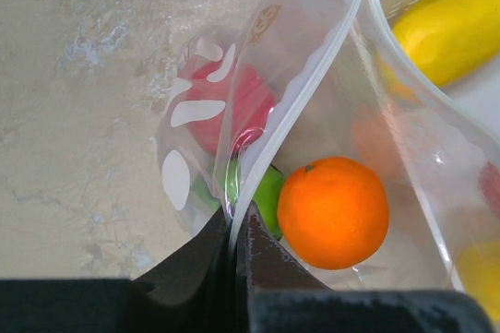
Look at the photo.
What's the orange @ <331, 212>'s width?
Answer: Approximately 2.8 in
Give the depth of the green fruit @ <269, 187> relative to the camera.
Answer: Approximately 11.1 in
